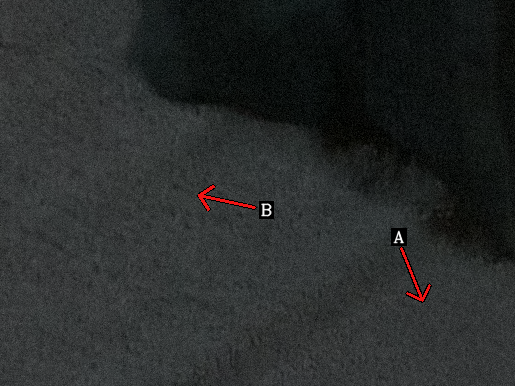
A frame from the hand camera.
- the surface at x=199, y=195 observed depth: 35.8 cm
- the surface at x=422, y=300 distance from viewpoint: 36.2 cm
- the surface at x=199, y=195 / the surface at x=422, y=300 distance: 7.9 cm
